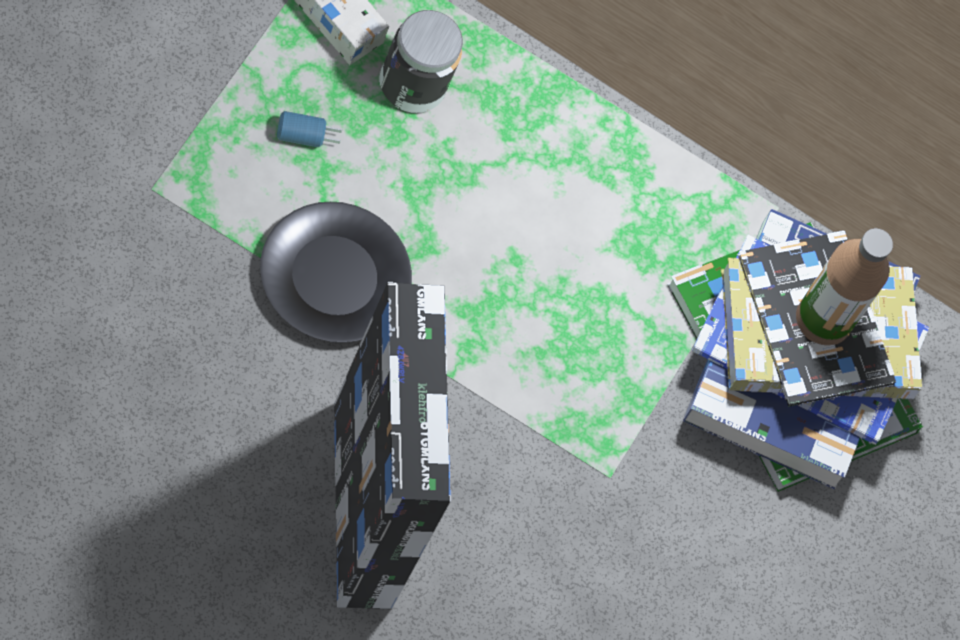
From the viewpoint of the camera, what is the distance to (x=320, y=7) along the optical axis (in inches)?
158.09

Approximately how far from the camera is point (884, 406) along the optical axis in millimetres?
3931

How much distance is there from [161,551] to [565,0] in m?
1.561

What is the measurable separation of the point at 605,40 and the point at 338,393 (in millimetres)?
1377

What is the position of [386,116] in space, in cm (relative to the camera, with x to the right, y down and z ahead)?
(-9.7, -21.2, 402.4)

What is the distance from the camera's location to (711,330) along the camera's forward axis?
3926 millimetres

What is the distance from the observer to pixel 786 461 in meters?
3.926

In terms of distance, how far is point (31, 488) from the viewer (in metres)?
3.784

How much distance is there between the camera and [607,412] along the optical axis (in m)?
3.940

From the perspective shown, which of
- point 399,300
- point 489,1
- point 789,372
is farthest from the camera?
point 489,1

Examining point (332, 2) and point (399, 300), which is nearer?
point (399, 300)

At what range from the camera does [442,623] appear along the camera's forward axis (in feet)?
12.513

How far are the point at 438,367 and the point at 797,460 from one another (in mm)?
496

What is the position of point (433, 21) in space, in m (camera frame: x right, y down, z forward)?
(-0.048, -0.305, 3.958)

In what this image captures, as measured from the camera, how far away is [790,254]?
3.935 meters

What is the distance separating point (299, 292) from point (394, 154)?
0.193 meters

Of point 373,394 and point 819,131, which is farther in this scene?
point 819,131
